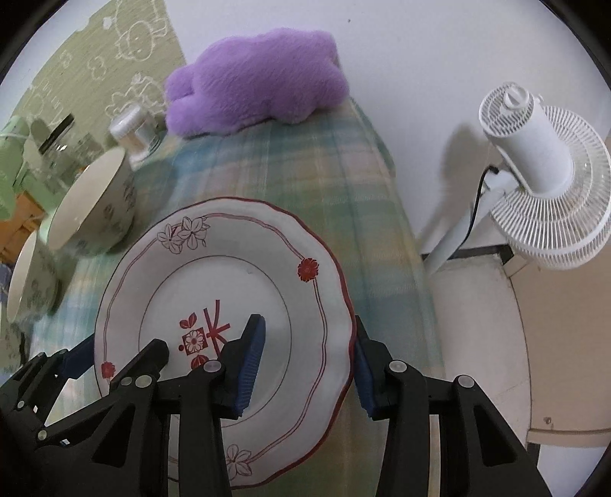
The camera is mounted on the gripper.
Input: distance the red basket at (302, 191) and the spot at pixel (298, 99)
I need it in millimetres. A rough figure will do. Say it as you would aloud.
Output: red basket not found
Input: Locate a white plate with one point.
Output: (229, 275)
Input: Quick one: depth of the spot at pixel (379, 217)? I need it in millimetres. A rough figure will do. Say it as you would aloud.
Output: one hundred sixty-three millimetres
Input: Point to a purple plush toy.
Output: (259, 84)
